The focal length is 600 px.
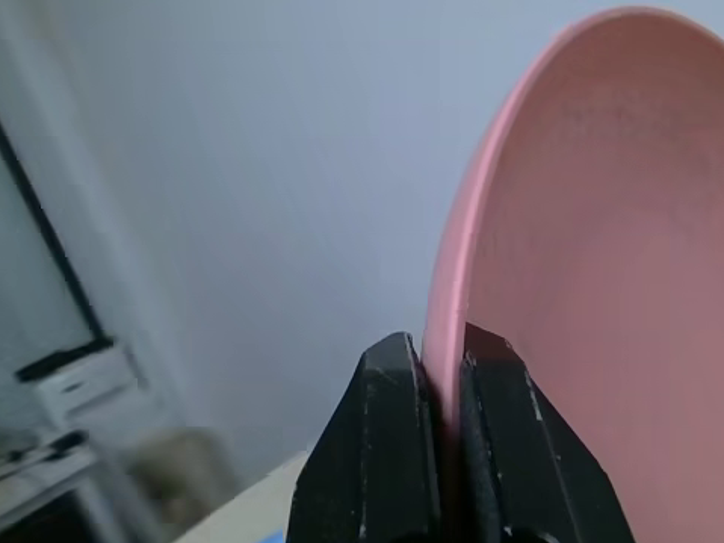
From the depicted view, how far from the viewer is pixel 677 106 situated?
15.6 centimetres

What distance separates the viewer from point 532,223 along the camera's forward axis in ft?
0.41

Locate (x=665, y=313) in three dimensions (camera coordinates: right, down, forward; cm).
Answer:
(8.1, 1.1, 15.7)

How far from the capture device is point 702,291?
16.8 cm

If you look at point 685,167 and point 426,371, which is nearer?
point 426,371

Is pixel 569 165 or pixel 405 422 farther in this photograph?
pixel 569 165

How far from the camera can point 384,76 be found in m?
0.83

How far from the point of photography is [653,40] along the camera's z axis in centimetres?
13.7

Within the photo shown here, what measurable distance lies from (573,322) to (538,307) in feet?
0.04

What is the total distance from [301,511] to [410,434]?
0.01 meters

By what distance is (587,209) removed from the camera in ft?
0.46

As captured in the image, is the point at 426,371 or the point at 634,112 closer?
the point at 426,371

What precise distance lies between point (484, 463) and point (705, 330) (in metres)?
0.13

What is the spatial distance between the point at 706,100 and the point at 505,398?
0.432 ft

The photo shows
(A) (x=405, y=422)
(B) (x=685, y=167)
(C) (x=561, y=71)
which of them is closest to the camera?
(A) (x=405, y=422)

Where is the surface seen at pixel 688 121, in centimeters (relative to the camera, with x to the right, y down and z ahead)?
(8.8, -4.0, 16.0)

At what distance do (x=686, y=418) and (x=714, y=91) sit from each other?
8.7cm

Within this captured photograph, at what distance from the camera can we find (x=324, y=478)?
0.208 ft

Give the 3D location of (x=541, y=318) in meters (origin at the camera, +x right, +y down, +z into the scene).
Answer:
(0.038, 0.010, 0.126)

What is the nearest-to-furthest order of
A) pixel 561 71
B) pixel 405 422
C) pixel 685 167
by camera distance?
1. pixel 405 422
2. pixel 561 71
3. pixel 685 167

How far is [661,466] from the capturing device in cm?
14.3

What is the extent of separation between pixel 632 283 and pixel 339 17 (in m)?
0.78

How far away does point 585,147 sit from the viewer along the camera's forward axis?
139 mm
